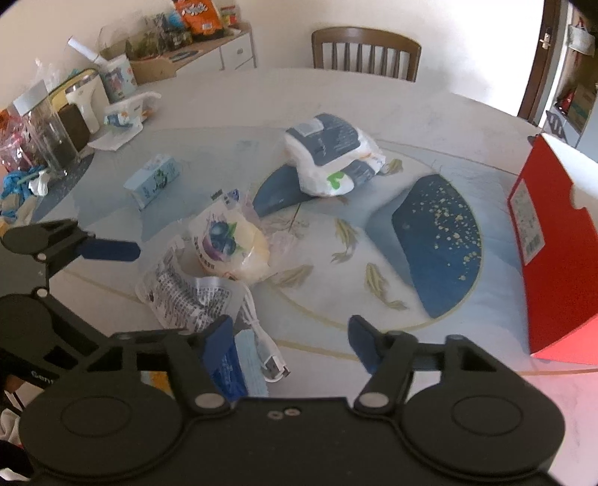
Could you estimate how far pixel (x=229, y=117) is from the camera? approximately 16 inches
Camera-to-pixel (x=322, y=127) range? approximately 10 inches
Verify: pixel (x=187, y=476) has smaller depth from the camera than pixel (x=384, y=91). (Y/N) Y
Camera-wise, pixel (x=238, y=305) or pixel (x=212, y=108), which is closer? pixel (x=238, y=305)
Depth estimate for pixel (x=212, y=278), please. approximately 8 inches
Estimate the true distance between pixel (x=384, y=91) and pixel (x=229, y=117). approximately 12 inches
